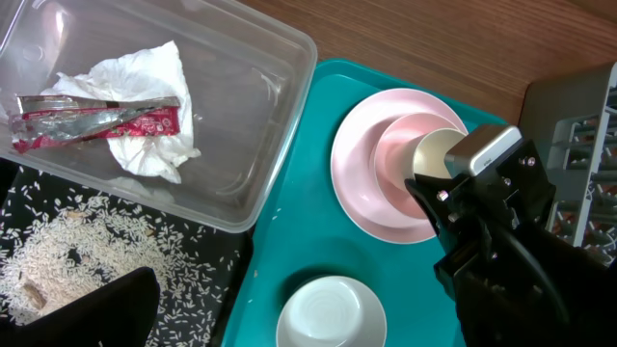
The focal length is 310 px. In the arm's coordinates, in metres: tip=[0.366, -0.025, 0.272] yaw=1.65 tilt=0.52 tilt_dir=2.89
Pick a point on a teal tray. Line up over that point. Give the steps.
Teal tray: at (311, 244)
Spot straight below the gripper: (264, 210)
Error right in the image ≈ 0.057 m
Error up in the image ≈ -0.042 m
Image right, in the arm's axes = (cos(yaw), sin(yaw)) = (cos(1.65), sin(1.65)) = (-0.079, 0.997)
Image up, in the arm's axes = (-sin(yaw), cos(yaw)) = (-0.997, -0.079)
Move = error right × image right + error up × image up = 0.057 × (-0.079, 0.997) + (-0.042) × (-0.997, -0.079) = (0.037, 0.060) m
New position = tip + move = (0.366, -0.025) + (0.037, 0.060) = (0.403, 0.035) m
Distance to move = √(0.037² + 0.060²) = 0.070 m
Lined up to begin with (within 0.02 m)? 0.070 ≥ 0.02, so no
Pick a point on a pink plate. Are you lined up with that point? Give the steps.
Pink plate: at (378, 218)
Spot straight below the gripper: (264, 210)
Error right in the image ≈ 0.137 m
Error up in the image ≈ -0.010 m
Image right, in the arm's axes = (cos(yaw), sin(yaw)) = (cos(1.65), sin(1.65)) = (-0.079, 0.997)
Image up, in the arm's axes = (-sin(yaw), cos(yaw)) = (-0.997, -0.079)
Move = error right × image right + error up × image up = 0.137 × (-0.079, 0.997) + (-0.010) × (-0.997, -0.079) = (-0.001, 0.137) m
New position = tip + move = (0.366, -0.025) + (-0.001, 0.137) = (0.365, 0.112) m
Distance to move = √((-0.001)² + 0.137²) = 0.137 m
Lined up (within 0.02 m)? 0.137 ≥ 0.02, so no
